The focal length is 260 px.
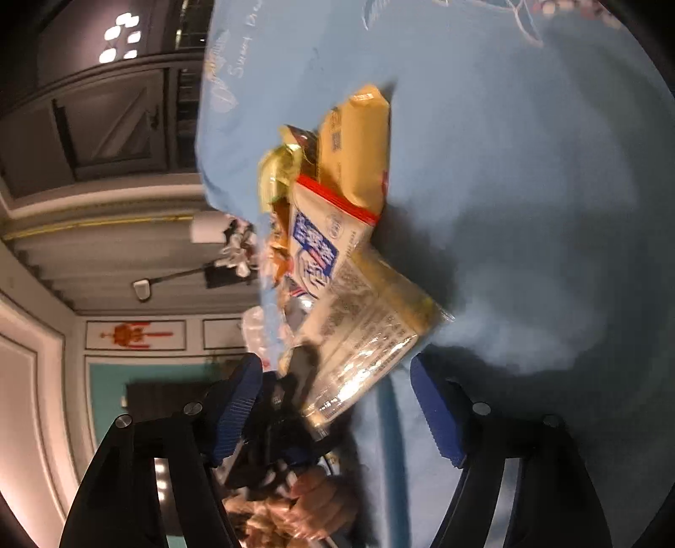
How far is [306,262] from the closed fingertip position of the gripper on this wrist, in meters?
0.069

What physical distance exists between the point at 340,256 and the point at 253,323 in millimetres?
812

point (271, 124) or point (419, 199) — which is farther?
point (271, 124)

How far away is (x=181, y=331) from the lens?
6.883ft

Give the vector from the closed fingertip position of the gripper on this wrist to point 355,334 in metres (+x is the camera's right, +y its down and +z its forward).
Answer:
(0.008, -0.015, -0.011)

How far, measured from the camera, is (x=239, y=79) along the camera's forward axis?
1.032ft

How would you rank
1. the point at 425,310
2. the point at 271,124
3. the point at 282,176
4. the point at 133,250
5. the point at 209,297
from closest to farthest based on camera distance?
the point at 425,310 < the point at 282,176 < the point at 271,124 < the point at 133,250 < the point at 209,297

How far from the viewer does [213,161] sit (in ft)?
1.654

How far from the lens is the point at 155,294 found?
1.772 metres

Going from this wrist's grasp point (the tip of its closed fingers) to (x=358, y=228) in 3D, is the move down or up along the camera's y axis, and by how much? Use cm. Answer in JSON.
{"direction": "up", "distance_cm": 6.6}

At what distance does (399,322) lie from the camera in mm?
99

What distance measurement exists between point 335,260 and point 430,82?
0.109 metres

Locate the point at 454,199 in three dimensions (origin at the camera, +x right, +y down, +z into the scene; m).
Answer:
(0.045, -0.033, 0.088)

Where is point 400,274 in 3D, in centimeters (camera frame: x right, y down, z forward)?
(3.1, -0.6, 12.2)

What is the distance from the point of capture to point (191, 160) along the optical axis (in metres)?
1.068

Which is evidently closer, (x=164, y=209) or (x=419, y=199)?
(x=419, y=199)

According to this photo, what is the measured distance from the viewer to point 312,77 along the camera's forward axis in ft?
0.794

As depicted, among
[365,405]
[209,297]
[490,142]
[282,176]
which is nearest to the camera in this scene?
[490,142]

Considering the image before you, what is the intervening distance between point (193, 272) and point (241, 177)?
3.438 feet

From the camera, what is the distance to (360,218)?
127 millimetres

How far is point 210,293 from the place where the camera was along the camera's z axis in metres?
1.980

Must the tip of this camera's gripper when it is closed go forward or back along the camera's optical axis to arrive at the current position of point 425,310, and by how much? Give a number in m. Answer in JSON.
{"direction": "back", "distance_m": 0.031}

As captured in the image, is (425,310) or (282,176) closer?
(425,310)

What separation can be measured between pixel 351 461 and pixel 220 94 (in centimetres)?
57.3

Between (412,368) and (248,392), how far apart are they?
0.068m

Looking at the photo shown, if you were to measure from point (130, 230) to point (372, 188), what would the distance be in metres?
1.527

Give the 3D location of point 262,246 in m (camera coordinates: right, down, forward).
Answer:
(-0.156, -0.086, 0.536)
